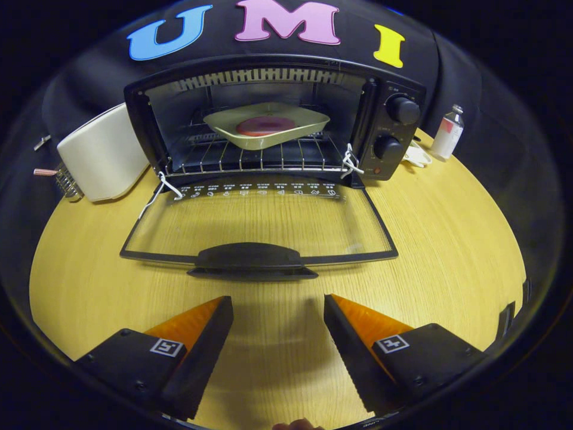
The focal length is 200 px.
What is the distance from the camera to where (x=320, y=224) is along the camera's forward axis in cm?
22.6

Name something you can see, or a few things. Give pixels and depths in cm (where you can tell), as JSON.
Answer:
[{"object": "white toaster-like appliance", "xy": [96, 152]}, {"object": "wooden table", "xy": [455, 257]}, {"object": "black toaster oven", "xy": [389, 128], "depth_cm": 18.6}, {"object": "coiled white cord", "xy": [418, 156]}, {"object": "small bottle", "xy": [447, 134]}, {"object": "pale tray", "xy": [305, 128]}]

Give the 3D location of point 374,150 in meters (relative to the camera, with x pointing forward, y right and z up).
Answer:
(0.213, 0.110, 0.093)

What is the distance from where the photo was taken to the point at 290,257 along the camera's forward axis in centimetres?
14.8

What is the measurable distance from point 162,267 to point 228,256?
0.10 metres

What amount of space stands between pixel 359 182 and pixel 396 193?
0.306 ft

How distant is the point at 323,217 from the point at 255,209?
0.08 metres

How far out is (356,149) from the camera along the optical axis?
0.22 meters

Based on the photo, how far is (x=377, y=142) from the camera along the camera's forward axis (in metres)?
0.20

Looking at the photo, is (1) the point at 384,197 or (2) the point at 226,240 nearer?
(2) the point at 226,240

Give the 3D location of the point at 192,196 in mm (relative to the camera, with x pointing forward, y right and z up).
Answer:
(242, -127, 30)

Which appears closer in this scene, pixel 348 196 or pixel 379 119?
pixel 379 119

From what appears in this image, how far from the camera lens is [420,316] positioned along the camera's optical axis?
152 millimetres

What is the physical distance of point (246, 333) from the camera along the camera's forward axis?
14.3cm

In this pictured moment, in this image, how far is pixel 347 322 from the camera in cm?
9.7

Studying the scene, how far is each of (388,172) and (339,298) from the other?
0.686 feet

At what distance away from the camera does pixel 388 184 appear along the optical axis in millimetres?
286

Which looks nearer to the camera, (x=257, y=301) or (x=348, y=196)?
(x=257, y=301)
